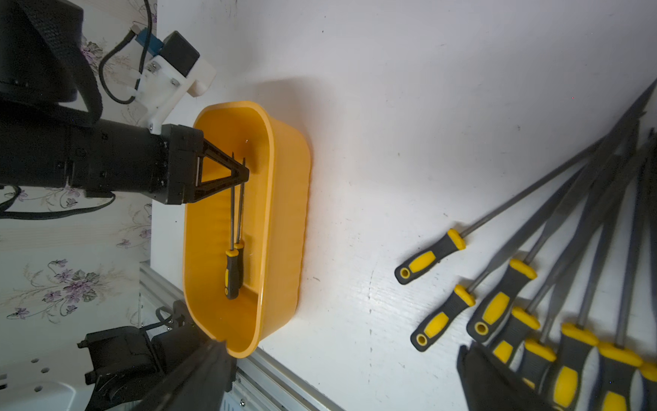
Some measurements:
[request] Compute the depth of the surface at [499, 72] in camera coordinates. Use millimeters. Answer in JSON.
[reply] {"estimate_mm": 178}
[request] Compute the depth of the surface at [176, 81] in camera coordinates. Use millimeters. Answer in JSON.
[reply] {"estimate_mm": 279}
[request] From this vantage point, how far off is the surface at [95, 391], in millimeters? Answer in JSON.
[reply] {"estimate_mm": 298}
